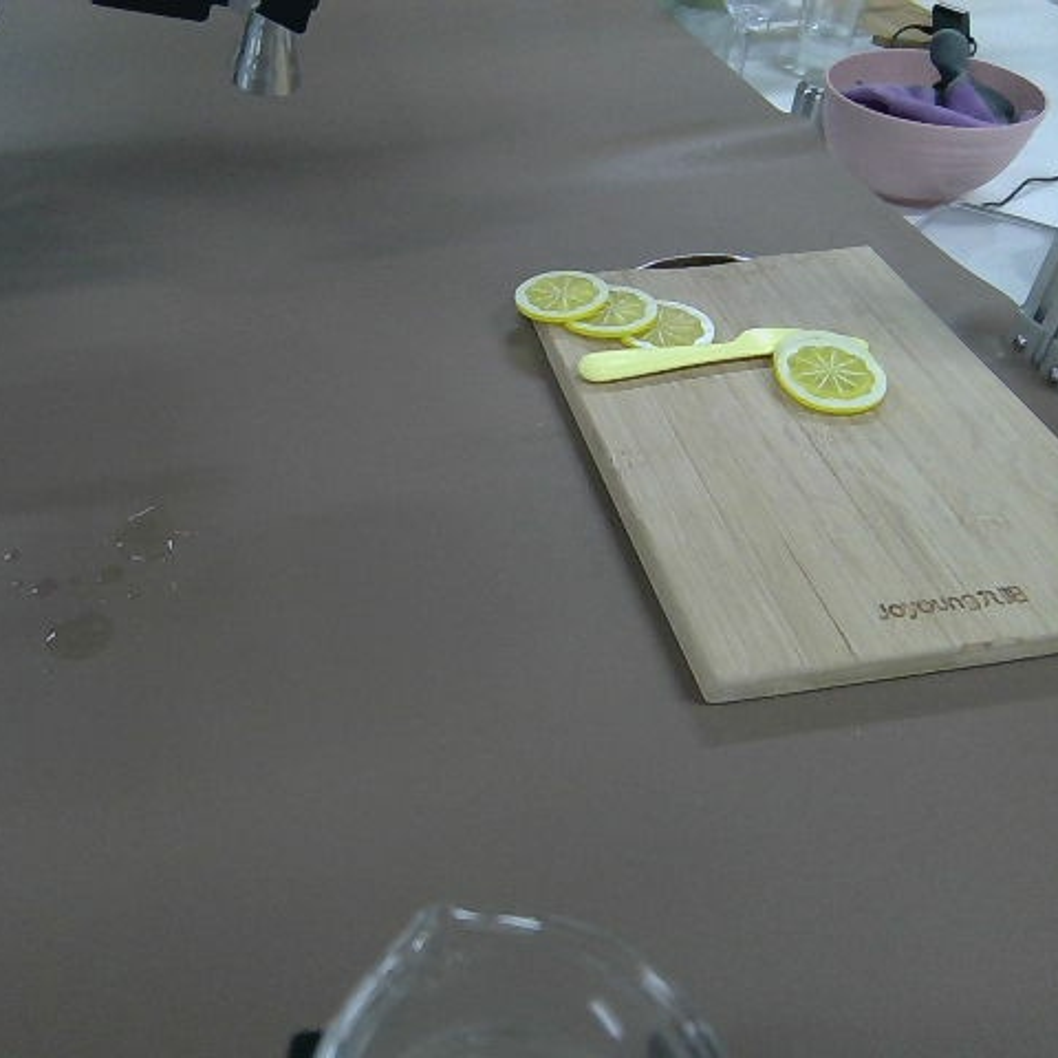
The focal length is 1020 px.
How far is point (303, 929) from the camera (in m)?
0.365
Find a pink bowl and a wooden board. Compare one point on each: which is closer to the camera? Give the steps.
Pink bowl: at (918, 164), depth ≈ 91.4 cm
Wooden board: at (922, 534), depth ≈ 48.3 cm
Depths: 48.3 < 91.4
Closer to the camera: wooden board
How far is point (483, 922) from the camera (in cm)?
36.6
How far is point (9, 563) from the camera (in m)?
0.499
